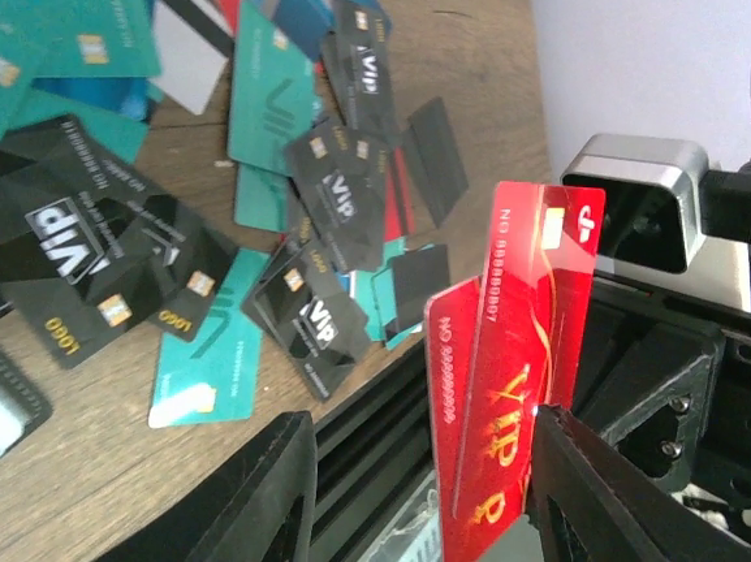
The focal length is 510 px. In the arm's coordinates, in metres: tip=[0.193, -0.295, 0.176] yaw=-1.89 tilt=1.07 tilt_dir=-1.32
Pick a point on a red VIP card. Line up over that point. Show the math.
Red VIP card: at (544, 229)
Where the gripper would land: (47, 364)
Error right in the picture ≈ 0.045 m
Error up in the picture ≈ 0.042 m
Picture right, in the arm's axes = (cos(yaw), sin(yaw)) = (cos(-1.89), sin(-1.89)) = (-0.314, -0.949)
Picture up, in the arm's axes = (-sin(yaw), cos(yaw)) = (0.949, -0.314)
Move = error right × picture right + error up × picture up = 0.045 × (-0.314, -0.949) + 0.042 × (0.949, -0.314) = (0.026, -0.056) m
Goal = tip + move = (0.193, -0.295) + (0.026, -0.056) = (0.219, -0.351) m
Length of the move = √(0.026² + (-0.056)²) = 0.062 m
Lined up before moving (within 0.02 m)? 0.062 ≥ 0.02, so no
